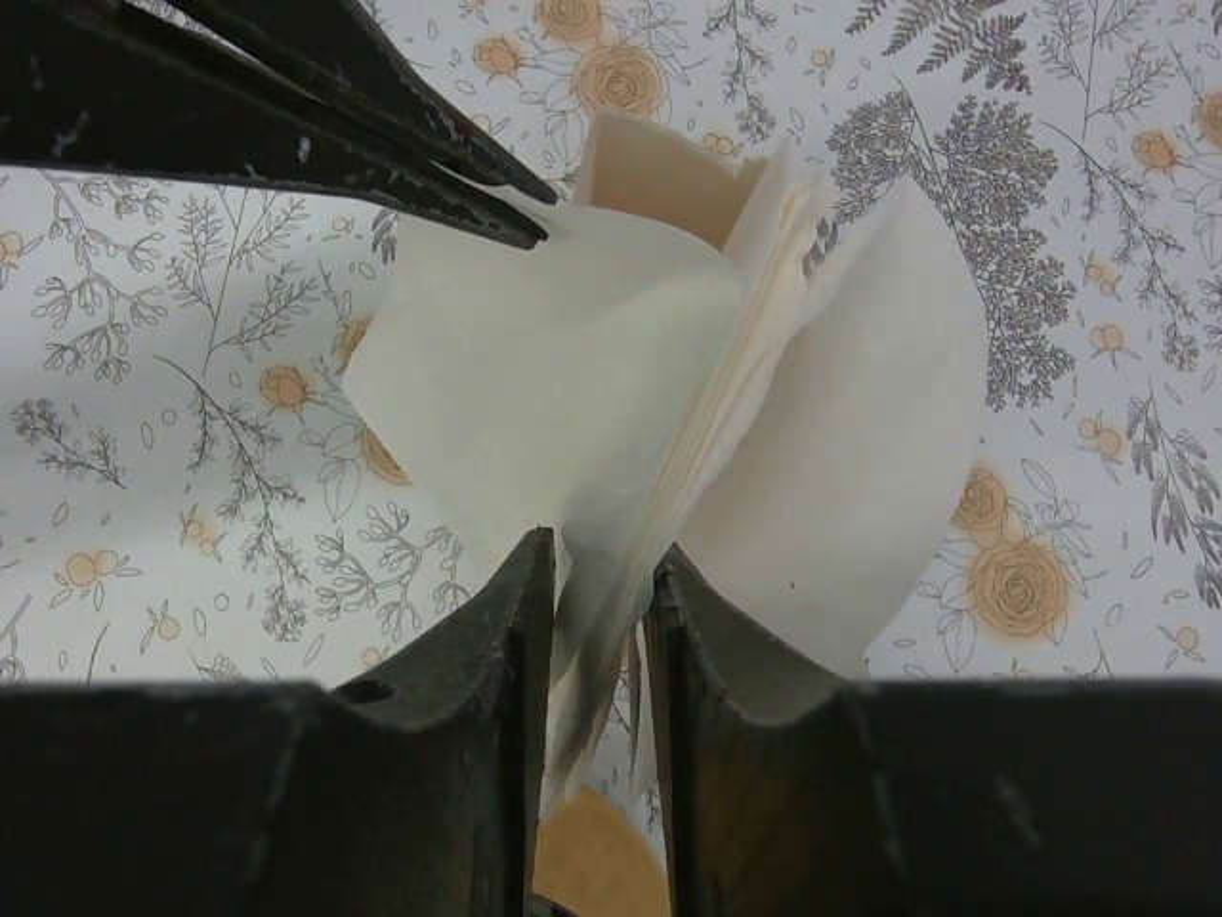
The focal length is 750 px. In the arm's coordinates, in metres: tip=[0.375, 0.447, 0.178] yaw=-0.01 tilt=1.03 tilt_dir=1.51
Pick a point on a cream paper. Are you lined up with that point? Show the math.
Cream paper: pixel (569, 383)
Spot straight below the gripper: (595, 550)
Error right in the picture ~ -0.005 m
Error up in the picture ~ 0.035 m
Picture right, in the arm's axes = (cos(yaw), sin(yaw)) = (cos(-0.01), sin(-0.01)) = (1.000, -0.010)
Picture up, in the arm's axes = (-sin(yaw), cos(yaw)) = (0.010, 1.000)
Move = error right * picture right + error up * picture up = -0.005 * (1.000, -0.010) + 0.035 * (0.010, 1.000) = (-0.005, 0.035) m
Target = tip + move = (0.375, 0.447) + (-0.005, 0.035) = (0.370, 0.482) m
Distance to move = sqrt((-0.005)**2 + 0.035**2) = 0.035 m
Lined up (within 0.02 m)? 0.035 >= 0.02, so no
